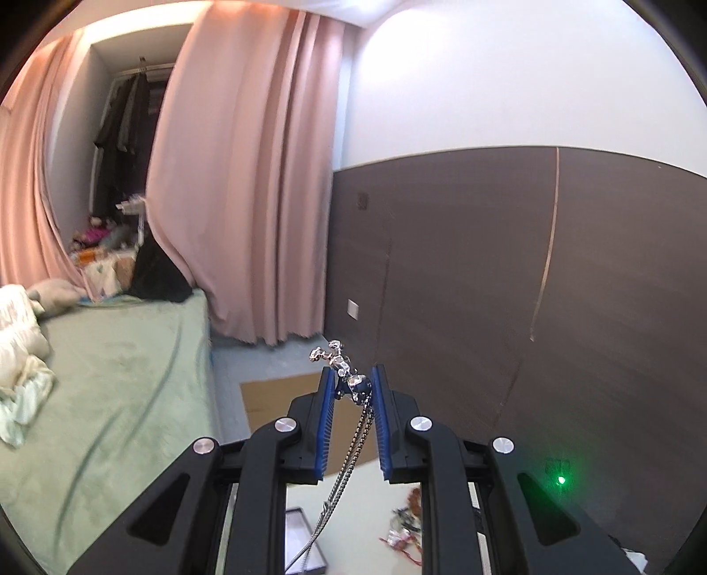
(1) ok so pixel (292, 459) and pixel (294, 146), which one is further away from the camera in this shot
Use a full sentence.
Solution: Between pixel (292, 459) and pixel (294, 146), the more distant from the lens is pixel (294, 146).
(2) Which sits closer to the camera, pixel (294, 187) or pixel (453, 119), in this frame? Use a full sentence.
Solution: Of pixel (453, 119) and pixel (294, 187), the one nearer the lens is pixel (453, 119).
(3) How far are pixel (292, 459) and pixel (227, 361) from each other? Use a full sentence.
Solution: Taking depth into account, pixel (292, 459) and pixel (227, 361) are 1.7 m apart.
